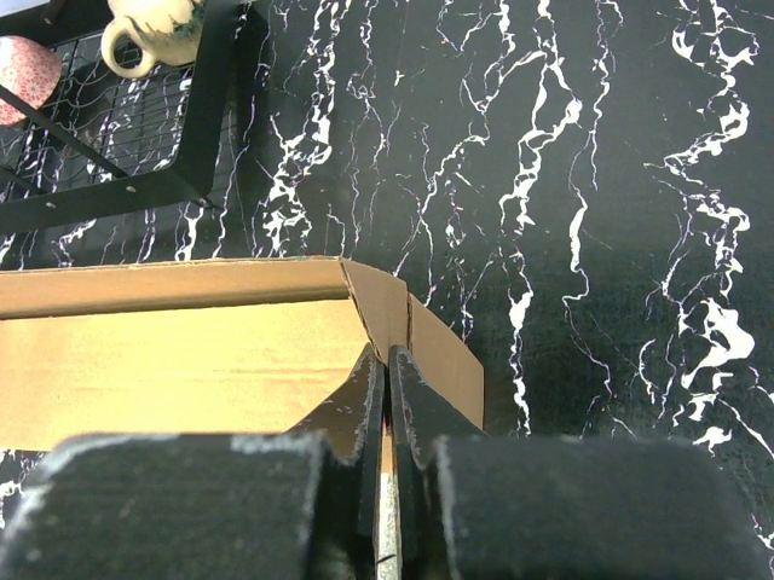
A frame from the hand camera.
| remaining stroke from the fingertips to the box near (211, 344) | 3 cm. |
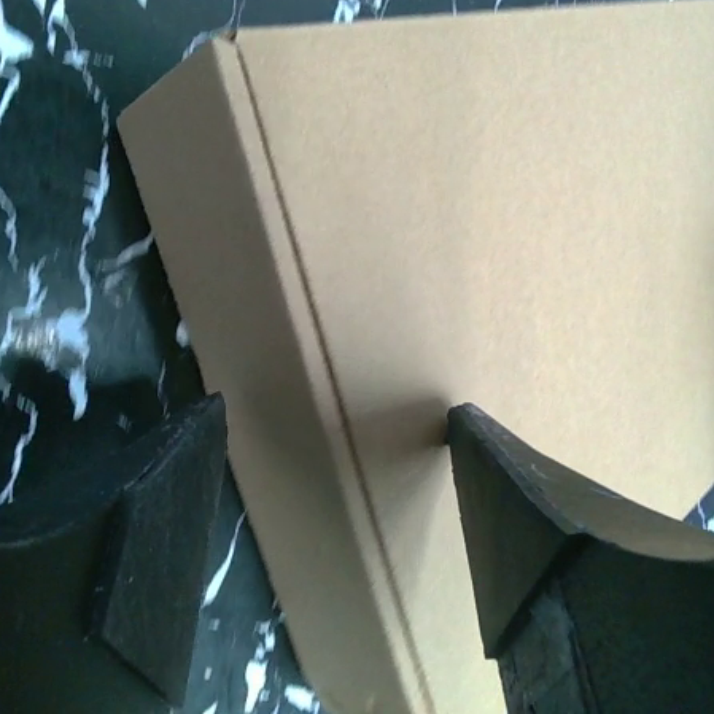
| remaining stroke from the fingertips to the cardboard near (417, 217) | 3 cm. |
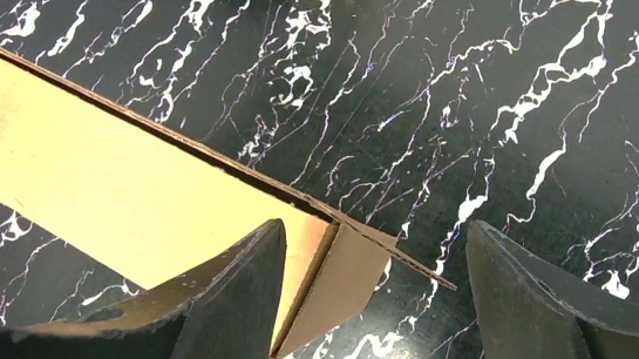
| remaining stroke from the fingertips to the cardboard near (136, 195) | 4 cm. |
